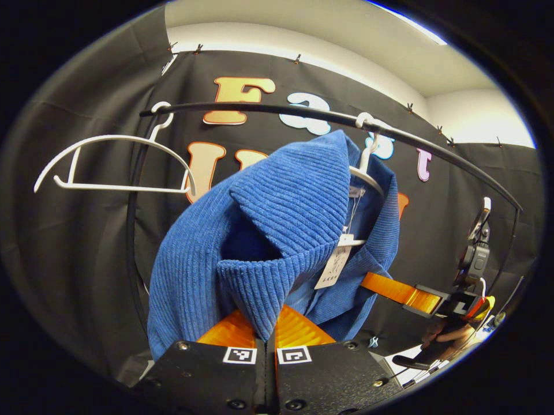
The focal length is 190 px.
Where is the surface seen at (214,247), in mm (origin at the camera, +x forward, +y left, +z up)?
(103, 37, -27)

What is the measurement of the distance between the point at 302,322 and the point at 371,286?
0.177 meters

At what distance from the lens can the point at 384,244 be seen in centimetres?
22.4

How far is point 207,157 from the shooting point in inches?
25.60

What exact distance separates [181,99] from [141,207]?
0.587m

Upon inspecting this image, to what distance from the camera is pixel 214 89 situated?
0.634m

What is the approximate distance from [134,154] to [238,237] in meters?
0.820

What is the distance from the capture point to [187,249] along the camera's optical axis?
10.2 cm

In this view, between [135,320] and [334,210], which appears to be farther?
[135,320]

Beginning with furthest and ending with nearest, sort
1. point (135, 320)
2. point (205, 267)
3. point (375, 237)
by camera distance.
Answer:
point (135, 320) → point (375, 237) → point (205, 267)

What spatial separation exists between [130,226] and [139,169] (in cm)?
11.6

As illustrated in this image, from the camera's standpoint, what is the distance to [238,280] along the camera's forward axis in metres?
0.088

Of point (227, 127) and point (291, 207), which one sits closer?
point (291, 207)

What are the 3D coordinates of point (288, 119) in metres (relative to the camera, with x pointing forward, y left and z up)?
(0.681, -0.050, 0.411)

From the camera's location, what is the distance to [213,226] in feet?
0.359

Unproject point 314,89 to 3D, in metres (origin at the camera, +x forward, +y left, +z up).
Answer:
(0.704, -0.187, 0.642)

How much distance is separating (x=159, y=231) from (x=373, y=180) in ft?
2.714

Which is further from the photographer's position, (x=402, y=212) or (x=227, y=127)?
(x=402, y=212)

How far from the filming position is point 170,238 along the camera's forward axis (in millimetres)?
112

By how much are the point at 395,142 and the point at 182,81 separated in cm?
114.6

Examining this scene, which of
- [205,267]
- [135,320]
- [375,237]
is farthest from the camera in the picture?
[135,320]

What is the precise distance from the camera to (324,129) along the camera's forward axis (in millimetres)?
712

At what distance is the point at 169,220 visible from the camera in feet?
2.327
